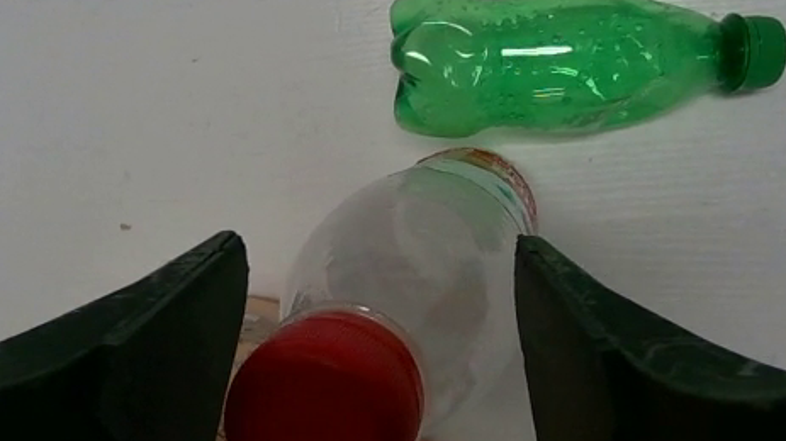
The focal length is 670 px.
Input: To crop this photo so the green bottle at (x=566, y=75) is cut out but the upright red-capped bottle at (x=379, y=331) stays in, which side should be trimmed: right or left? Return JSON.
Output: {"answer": "right"}
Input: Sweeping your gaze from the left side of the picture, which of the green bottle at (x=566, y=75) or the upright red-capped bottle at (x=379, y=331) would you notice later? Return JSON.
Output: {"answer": "the green bottle"}
